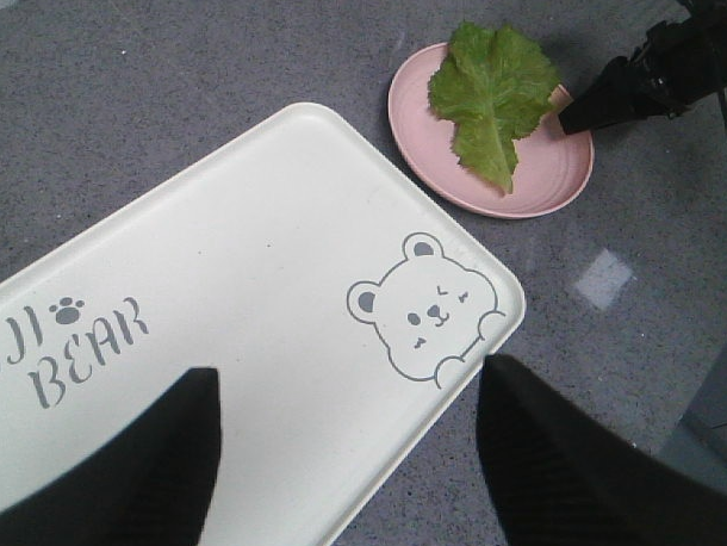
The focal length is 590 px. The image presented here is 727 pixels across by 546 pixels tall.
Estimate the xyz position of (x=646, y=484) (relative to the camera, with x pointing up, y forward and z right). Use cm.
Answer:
(-2.6, 7.6, 3.5)

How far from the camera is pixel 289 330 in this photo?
16.94 inches

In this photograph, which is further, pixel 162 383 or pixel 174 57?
pixel 174 57

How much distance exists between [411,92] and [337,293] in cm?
22.2

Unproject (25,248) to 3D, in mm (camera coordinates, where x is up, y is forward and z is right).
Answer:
(17, 412, -239)

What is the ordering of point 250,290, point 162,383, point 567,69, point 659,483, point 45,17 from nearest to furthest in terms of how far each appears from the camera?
point 659,483
point 162,383
point 250,290
point 45,17
point 567,69

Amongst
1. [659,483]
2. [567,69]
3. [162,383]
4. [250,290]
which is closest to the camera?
[659,483]

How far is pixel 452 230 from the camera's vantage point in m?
0.497

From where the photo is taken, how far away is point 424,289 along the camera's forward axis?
473 mm

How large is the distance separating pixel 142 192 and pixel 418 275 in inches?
8.95

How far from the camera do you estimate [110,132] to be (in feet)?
1.544

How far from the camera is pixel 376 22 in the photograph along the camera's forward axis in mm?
603

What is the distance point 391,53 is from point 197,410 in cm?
54.9

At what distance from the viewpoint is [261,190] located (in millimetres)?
474

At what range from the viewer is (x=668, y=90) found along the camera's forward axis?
0.473m

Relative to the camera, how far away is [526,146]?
0.570 m

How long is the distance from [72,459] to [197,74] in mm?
333

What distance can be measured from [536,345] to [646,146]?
0.914 ft

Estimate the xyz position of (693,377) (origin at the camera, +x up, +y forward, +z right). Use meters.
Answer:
(-0.086, 0.502, 0.272)

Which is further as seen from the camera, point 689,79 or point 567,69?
point 567,69

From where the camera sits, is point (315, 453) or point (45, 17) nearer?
point (315, 453)

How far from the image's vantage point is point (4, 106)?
460 mm

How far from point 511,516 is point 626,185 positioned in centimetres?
54.7
